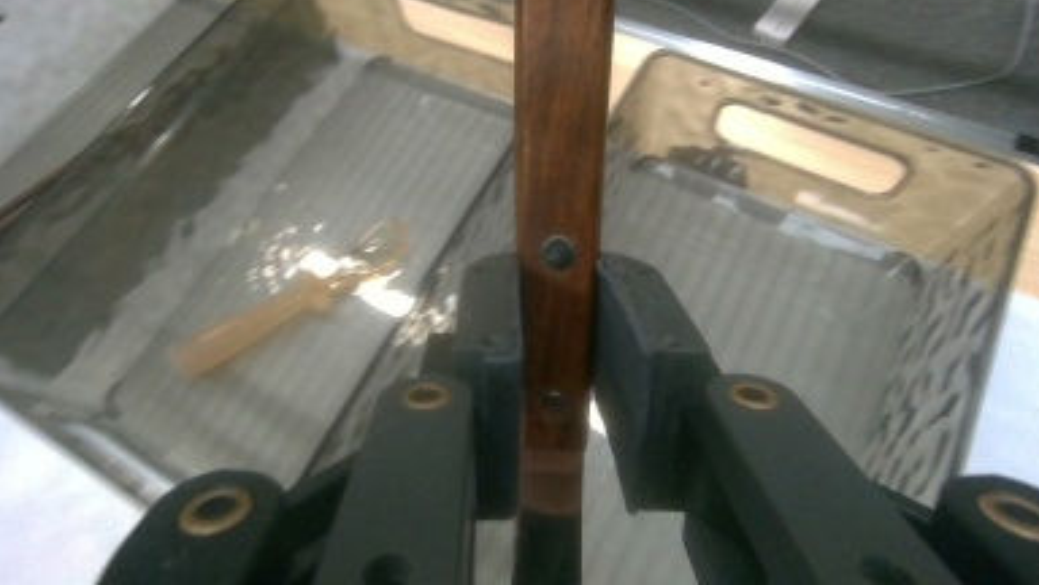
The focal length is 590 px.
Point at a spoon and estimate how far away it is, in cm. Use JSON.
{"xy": [377, 253], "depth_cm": 31.5}
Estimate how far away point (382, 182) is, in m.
0.34
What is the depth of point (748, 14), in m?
1.13
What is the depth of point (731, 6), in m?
1.14
